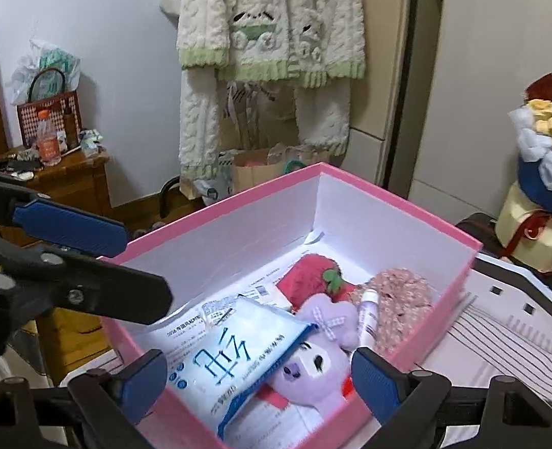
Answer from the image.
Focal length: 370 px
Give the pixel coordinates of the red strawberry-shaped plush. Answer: (309, 276)
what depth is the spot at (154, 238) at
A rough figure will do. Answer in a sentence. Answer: The spot at (154, 238) lies at roughly 12 inches from the camera.
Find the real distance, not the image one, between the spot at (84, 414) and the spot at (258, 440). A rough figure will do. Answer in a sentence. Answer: Taking depth into account, the spot at (84, 414) and the spot at (258, 440) are 9 inches apart.
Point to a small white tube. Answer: (368, 312)
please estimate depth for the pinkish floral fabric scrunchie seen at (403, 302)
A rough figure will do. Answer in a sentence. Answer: In camera coordinates, the pinkish floral fabric scrunchie seen at (403, 302) has a depth of 14 inches.
